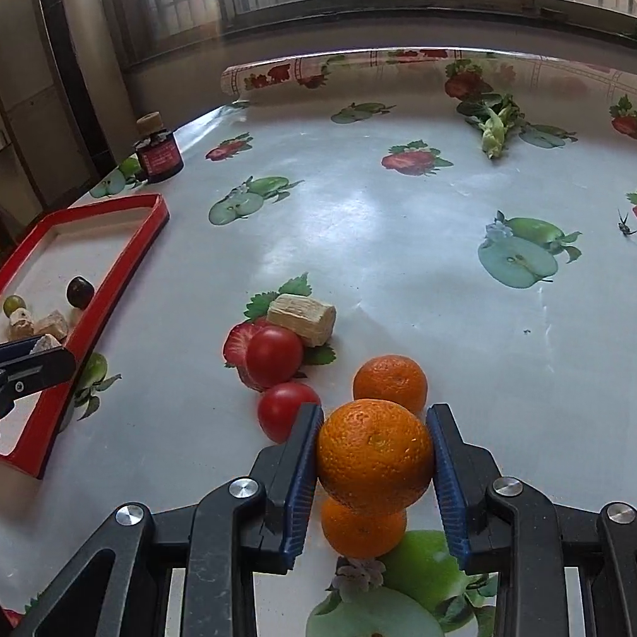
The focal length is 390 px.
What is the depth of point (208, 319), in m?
0.258
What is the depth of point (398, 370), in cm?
18.2
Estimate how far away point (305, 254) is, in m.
0.295
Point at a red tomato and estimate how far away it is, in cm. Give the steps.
Location: (279, 404)
Opposite edges: (262, 430), (304, 384)
Size in pixels = sqrt((304 - 262)**2 + (430 - 384)**2) = 62 px
Real size ~ 3.0 cm
Distance from the camera = focal length * real size / size in pixels = 390 * 3.0 / 62 = 18.9 cm
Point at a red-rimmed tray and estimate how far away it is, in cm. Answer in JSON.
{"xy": [100, 242], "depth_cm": 34.6}
